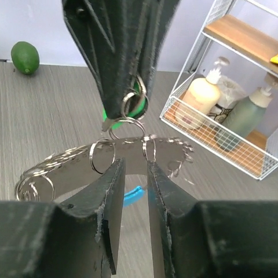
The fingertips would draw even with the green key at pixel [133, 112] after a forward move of 1.7 cm.
